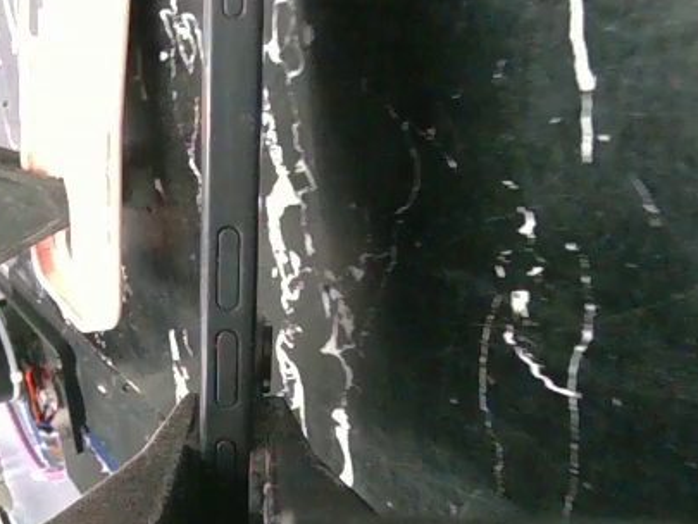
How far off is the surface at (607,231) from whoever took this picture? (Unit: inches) 4.5 inches
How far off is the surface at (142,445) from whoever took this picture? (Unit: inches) 13.1 inches
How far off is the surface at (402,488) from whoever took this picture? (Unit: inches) 6.7 inches
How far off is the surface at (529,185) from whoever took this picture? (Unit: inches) 4.9 inches
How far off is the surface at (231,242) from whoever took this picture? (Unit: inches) 4.2 inches
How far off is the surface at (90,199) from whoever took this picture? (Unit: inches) 10.0 inches
